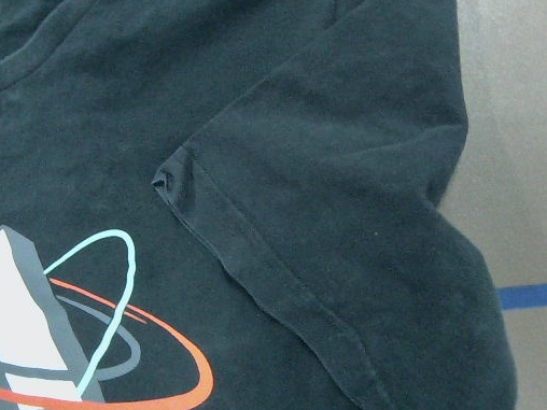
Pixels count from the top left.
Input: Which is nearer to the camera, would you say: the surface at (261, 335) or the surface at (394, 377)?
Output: That's the surface at (394, 377).
